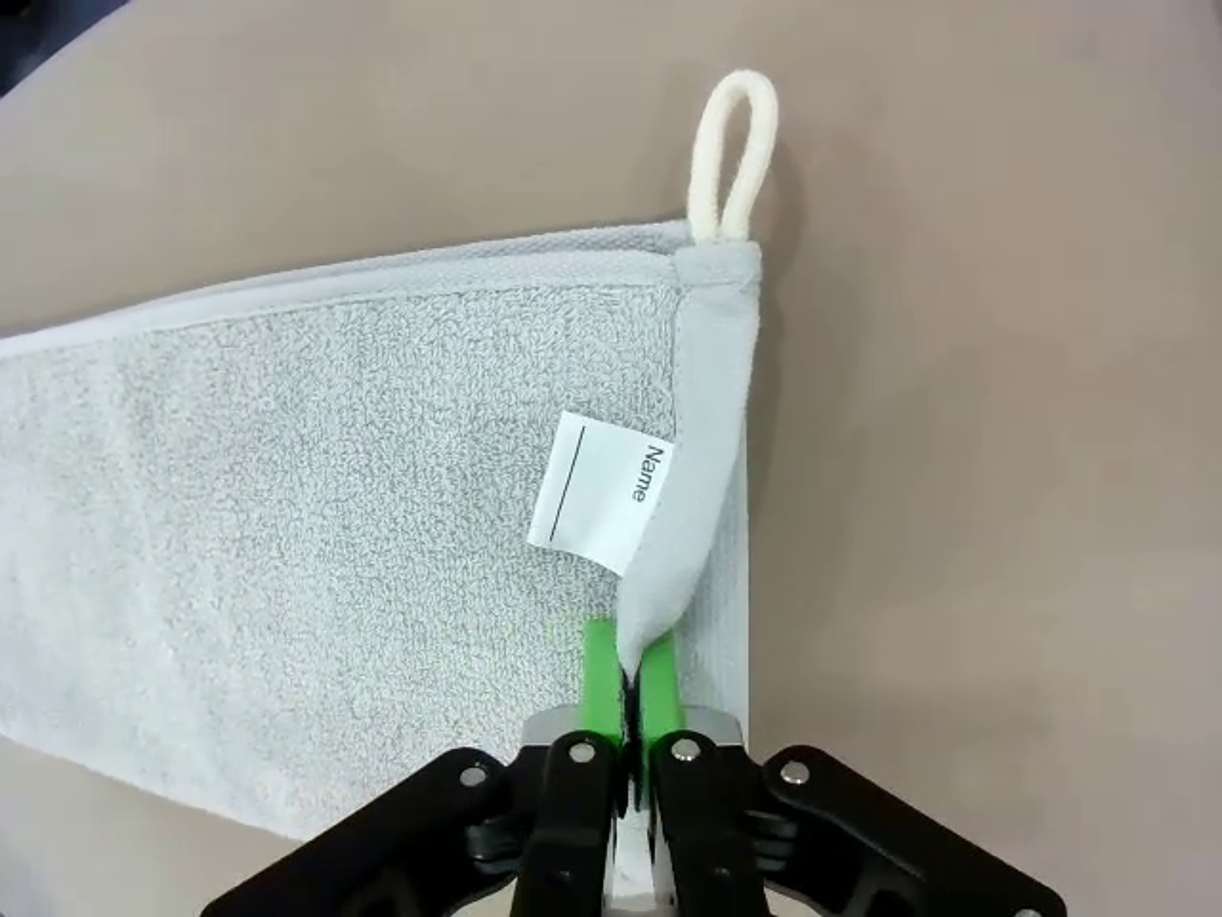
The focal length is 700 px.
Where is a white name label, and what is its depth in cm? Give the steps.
Position in the image: (602, 488)
Endpoints: (578, 555), (620, 426)
Size in the image = √((620 − 578)² + (555 − 426)²) = 136 px
Actual size ≈ 3.1 cm
Distance = focal length × actual size ÷ size in the image = 700 × 3.1 ÷ 136 = 16.0 cm
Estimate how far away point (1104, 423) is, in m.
0.135
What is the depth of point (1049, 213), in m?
0.126
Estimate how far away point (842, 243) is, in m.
0.137
